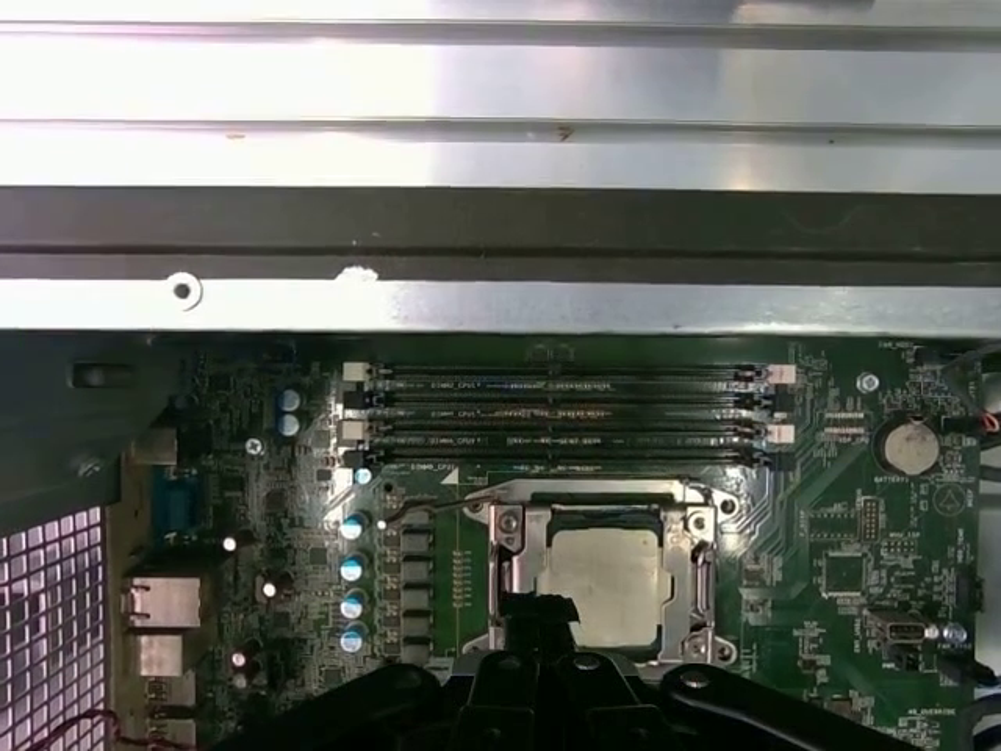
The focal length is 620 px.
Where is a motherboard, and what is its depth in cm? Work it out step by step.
Pixel: (753, 507)
Endpoints: (151, 539), (975, 542)
Apparent size = √((975 − 151)² + (542 − 539)²) = 824 px
Real size ≈ 31.0 cm
Distance from the camera = focal length × real size ÷ apparent size = 620 × 31.0 ÷ 824 = 23.3 cm
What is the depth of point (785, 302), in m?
0.082
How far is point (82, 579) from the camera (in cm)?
18.7
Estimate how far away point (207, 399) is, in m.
0.234
